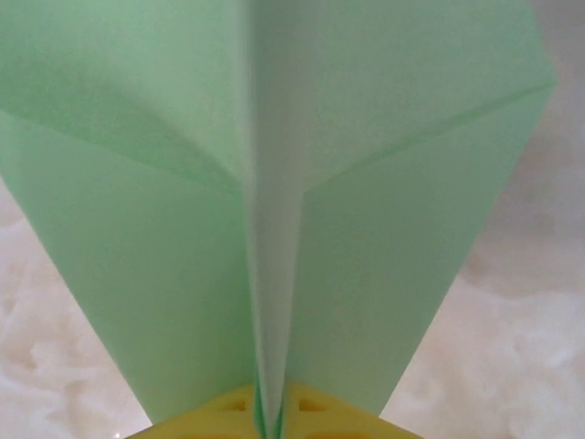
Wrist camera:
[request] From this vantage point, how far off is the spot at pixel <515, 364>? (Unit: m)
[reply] 0.128 meters.
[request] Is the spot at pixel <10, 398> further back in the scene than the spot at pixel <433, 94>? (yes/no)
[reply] Yes.
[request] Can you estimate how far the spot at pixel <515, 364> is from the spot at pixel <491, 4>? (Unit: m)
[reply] 0.099 meters.
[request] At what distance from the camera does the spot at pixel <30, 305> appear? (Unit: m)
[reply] 0.138 meters.
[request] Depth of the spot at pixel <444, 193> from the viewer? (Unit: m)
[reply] 0.109 meters.
